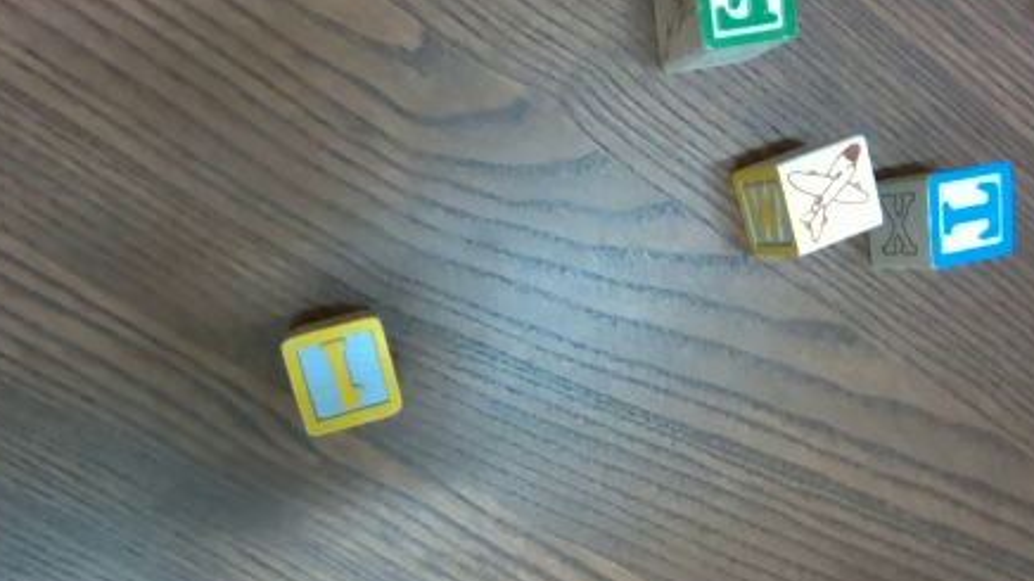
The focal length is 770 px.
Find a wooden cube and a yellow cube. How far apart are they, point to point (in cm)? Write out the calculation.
Wooden cube: pixel (805, 193), depth ≈ 23.7 cm
Yellow cube: pixel (335, 352), depth ≈ 22.4 cm
Difference in the image plane ≈ 15.1 cm
Depth difference = 23.7 - 22.4 = 1.3 cm
Total distance = √(difference in the image plane² + depth difference²) = √(15.1² + 1.3²) = 15.2 cm
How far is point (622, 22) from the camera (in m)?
0.25
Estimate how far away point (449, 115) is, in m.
0.25
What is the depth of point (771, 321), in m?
0.28
